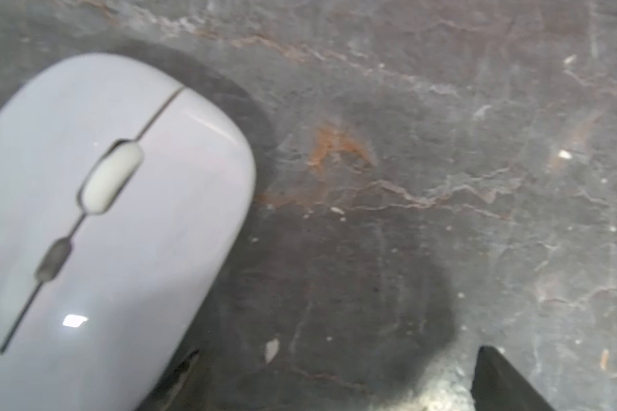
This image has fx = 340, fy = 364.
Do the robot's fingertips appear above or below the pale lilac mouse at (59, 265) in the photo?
below
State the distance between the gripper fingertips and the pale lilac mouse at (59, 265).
around 2.8 in
